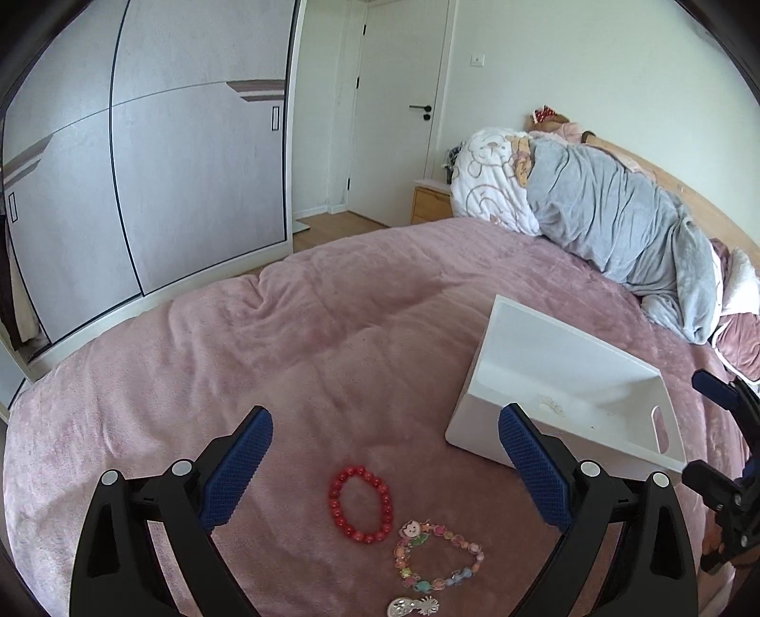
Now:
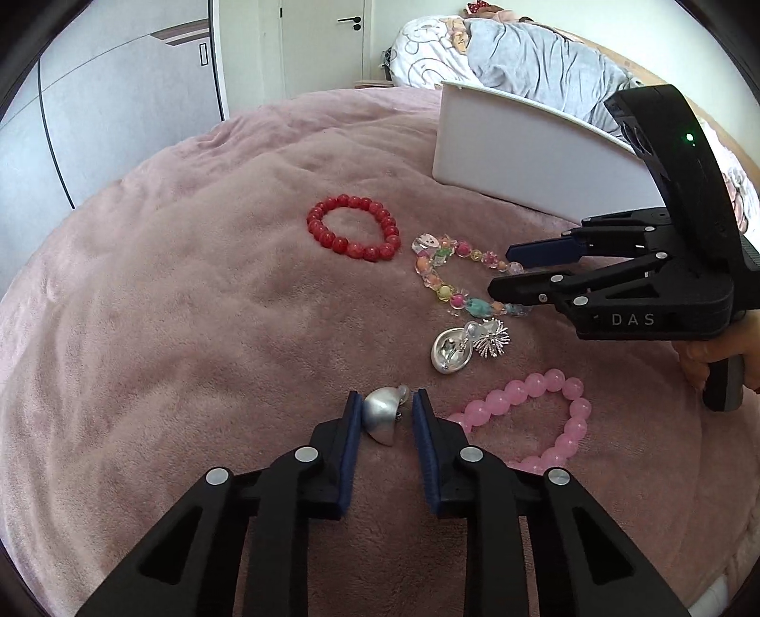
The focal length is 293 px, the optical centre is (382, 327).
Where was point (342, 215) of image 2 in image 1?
[355, 490]
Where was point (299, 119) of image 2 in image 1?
[343, 305]
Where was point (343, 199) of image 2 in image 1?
[360, 471]
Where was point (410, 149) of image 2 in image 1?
[437, 384]
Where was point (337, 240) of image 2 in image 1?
[346, 525]
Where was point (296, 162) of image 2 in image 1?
[329, 394]
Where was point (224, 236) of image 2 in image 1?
[264, 489]
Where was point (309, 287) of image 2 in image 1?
[322, 557]
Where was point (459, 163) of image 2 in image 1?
[467, 438]
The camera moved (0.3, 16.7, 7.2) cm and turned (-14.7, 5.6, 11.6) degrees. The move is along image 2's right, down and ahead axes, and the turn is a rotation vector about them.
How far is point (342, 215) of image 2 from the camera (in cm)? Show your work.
Same point in image 1: (355, 490)
Lens distortion: too large to triangulate
Depth by eye ≈ 19.2 cm
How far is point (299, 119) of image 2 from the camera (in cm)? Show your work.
Same point in image 1: (343, 305)
Lens distortion: too large to triangulate
Depth by eye ≈ 31.1 cm
